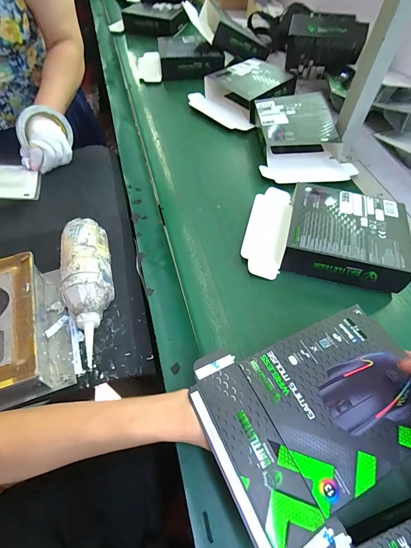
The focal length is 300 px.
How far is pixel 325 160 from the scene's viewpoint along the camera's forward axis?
0.655 m

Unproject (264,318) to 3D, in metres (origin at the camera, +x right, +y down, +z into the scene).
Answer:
(0.087, 0.066, 0.445)

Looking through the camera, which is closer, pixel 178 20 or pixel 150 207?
pixel 150 207

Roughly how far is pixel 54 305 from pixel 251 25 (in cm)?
112.4

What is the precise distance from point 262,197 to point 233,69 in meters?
0.452

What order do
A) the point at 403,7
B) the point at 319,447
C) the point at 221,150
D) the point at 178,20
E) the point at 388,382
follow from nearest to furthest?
1. the point at 319,447
2. the point at 388,382
3. the point at 403,7
4. the point at 221,150
5. the point at 178,20

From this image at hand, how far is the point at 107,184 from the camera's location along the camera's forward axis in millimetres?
624

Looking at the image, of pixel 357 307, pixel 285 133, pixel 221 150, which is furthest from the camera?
pixel 221 150

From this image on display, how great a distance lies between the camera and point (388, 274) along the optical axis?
0.434 metres

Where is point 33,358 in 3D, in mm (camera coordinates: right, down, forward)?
(-208, 102, 363)

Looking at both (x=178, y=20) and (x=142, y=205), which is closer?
(x=142, y=205)

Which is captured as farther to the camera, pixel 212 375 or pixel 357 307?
pixel 357 307

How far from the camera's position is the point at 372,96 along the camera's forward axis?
56.9 cm

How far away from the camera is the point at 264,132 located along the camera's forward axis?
63.4cm

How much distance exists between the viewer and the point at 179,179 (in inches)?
24.72

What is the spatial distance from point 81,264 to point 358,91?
58.1 centimetres

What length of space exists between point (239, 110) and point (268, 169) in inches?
10.70

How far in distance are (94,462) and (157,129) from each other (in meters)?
0.683

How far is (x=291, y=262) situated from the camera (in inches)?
18.48

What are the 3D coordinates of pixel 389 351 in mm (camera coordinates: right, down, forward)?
(216, 91, 351)

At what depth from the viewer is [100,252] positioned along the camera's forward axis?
0.459m

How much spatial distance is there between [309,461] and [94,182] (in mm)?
606

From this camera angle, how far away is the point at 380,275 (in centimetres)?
43.8
